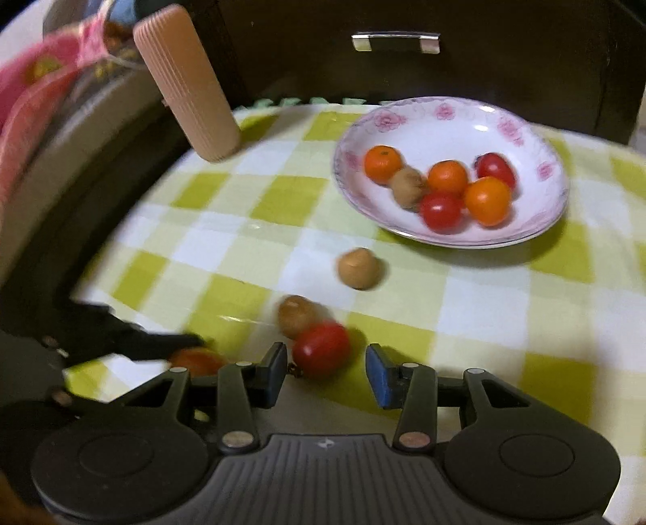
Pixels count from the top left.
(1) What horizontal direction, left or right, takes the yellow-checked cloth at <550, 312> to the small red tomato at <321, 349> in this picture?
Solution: left
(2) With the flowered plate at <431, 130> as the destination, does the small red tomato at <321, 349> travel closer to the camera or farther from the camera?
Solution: farther
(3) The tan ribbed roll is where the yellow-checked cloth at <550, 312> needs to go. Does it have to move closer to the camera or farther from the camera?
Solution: farther
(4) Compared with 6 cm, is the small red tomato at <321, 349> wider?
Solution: no
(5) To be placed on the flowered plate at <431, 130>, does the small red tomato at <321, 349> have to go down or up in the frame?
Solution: up
